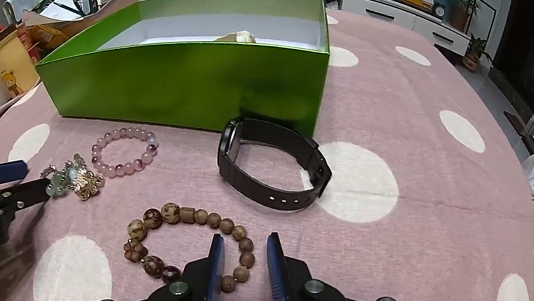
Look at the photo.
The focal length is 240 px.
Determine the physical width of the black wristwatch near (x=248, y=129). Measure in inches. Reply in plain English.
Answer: To fit around the black wristwatch near (x=248, y=129), the fingers should spread 2.6 inches.
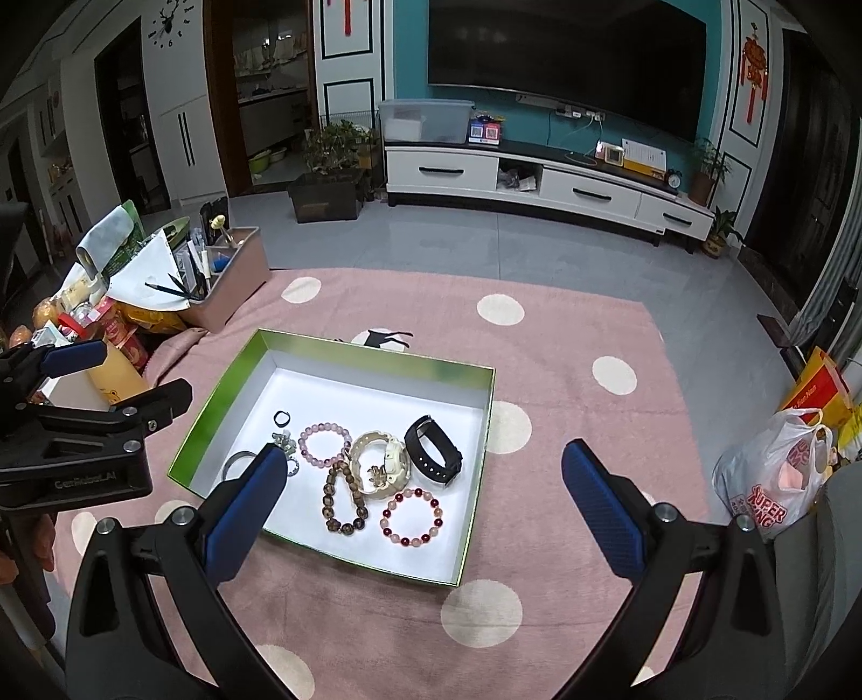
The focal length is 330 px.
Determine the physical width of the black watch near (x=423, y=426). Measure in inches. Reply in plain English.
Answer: To fit around the black watch near (x=423, y=426), the fingers should spread 2.5 inches.
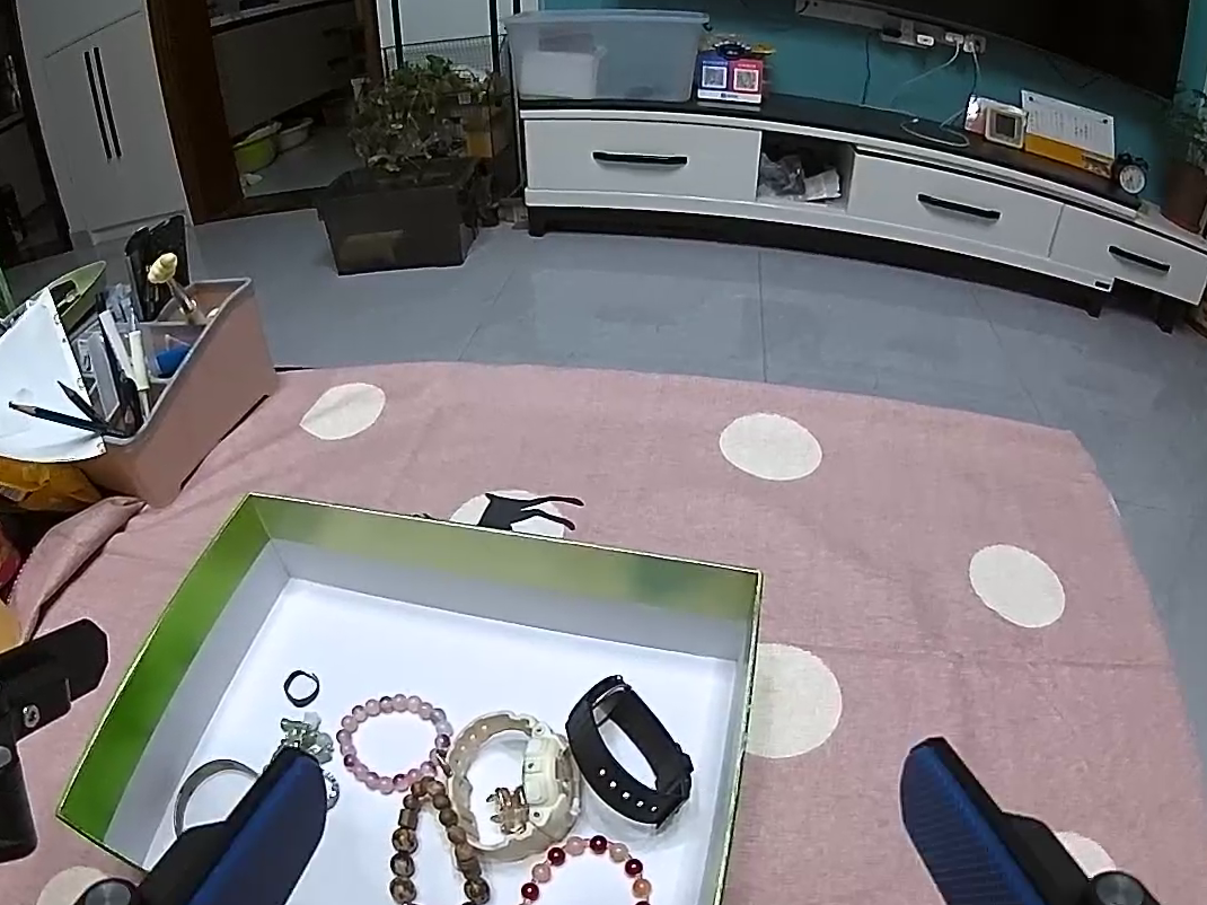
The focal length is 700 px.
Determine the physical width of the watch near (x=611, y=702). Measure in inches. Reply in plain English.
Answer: To fit around the watch near (x=611, y=702), the fingers should spread 2.5 inches.
